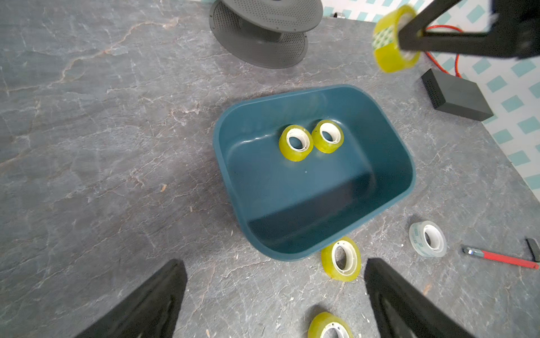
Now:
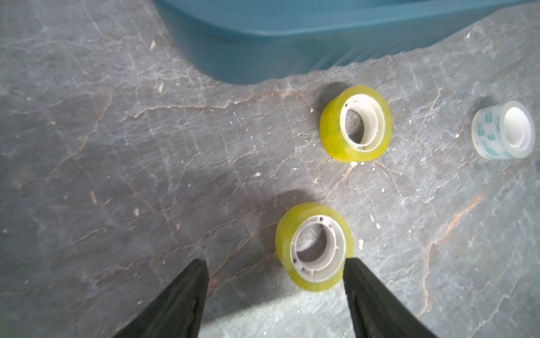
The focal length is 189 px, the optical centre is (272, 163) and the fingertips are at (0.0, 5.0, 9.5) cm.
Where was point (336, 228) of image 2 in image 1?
[342, 329]
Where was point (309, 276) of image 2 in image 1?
out of view
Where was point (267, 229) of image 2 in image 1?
[302, 336]
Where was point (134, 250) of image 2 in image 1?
out of view
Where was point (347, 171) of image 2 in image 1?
[341, 285]
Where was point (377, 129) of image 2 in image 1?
[353, 258]
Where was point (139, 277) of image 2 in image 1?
out of view
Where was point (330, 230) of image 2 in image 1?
[339, 331]
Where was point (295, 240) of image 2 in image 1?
out of view
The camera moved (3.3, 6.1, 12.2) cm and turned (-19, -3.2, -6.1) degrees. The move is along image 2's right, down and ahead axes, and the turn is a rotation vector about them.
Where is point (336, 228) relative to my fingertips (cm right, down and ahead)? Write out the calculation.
Match in image 1: (342, 329)
Lens distortion: small, but non-square pixels can throw off triangulation
Depth by eye ≈ 11.5 cm
Right of the camera ≈ 3.9 cm
Down from the camera ≈ 3.7 cm
Offset = (right, down, depth) - fingertips = (3.9, 3.7, 11.5) - (0.0, 5.0, 9.5) = (3.9, -1.3, 2.0) cm
Is that point where the fingertips would close? no
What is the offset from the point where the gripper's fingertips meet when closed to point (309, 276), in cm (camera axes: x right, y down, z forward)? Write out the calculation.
Match in image 1: out of view, so can't triangulate
Depth by eye ≈ 11.1 cm
Right of the camera ≈ 2.2 cm
Down from the camera ≈ 6.2 cm
Offset = (right, down, depth) - fingertips = (2.2, 6.2, 11.1) - (0.0, 5.0, 9.5) = (2.2, 1.2, 1.6) cm
Is that point where the fingertips would close? maybe
